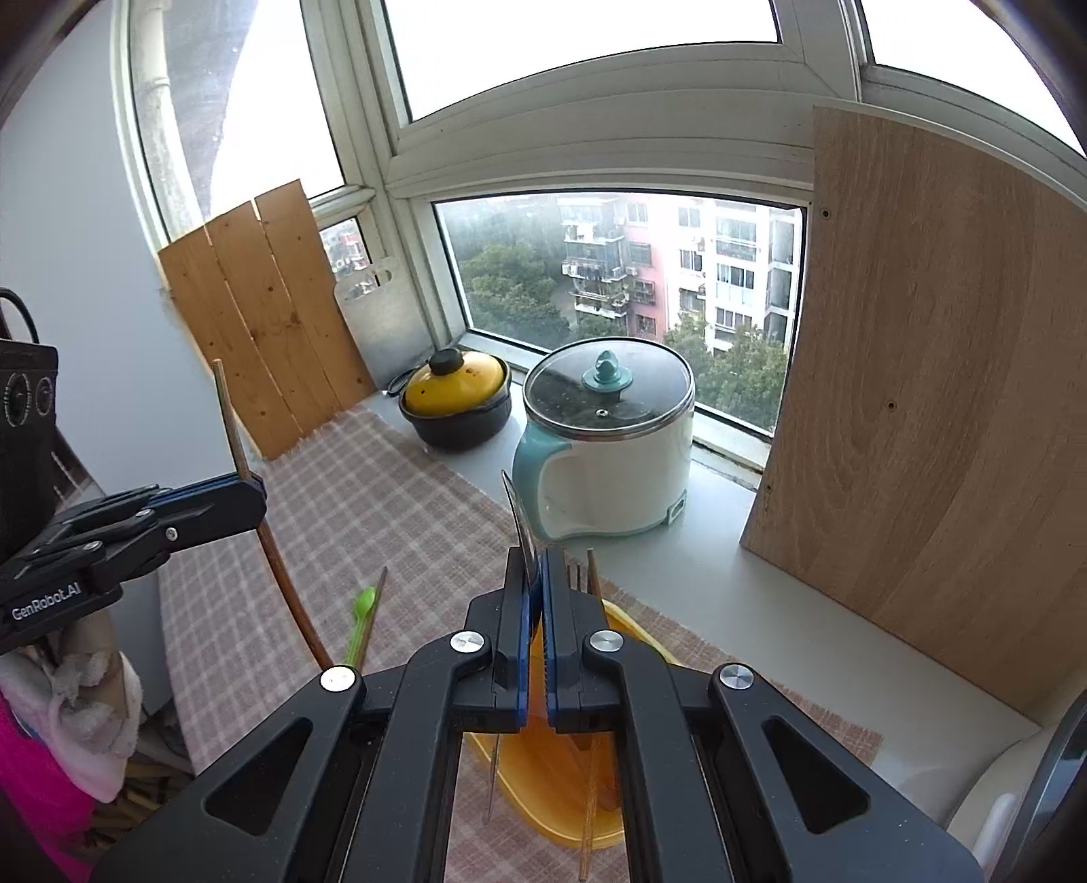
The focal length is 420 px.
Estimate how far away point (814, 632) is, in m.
0.30
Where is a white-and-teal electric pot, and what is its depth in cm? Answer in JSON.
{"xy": [605, 449], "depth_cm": 35.1}
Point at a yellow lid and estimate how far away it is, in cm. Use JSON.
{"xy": [457, 401], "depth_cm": 54.2}
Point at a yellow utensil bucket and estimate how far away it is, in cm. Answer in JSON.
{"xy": [544, 768], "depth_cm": 26.8}
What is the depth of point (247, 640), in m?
0.40
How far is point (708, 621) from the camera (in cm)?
34.5
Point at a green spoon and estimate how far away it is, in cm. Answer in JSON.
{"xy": [361, 622], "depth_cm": 40.1}
